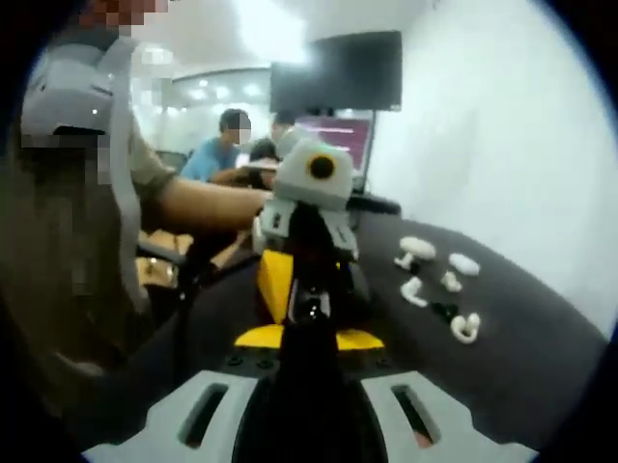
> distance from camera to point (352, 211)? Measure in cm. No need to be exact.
64 cm.
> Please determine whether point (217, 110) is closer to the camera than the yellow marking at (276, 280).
No.
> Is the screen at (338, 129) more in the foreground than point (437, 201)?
Yes.
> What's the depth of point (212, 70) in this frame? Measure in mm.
2112 mm.
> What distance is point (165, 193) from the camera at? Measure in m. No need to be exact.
0.27 m.
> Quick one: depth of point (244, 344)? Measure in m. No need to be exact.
0.08 m.
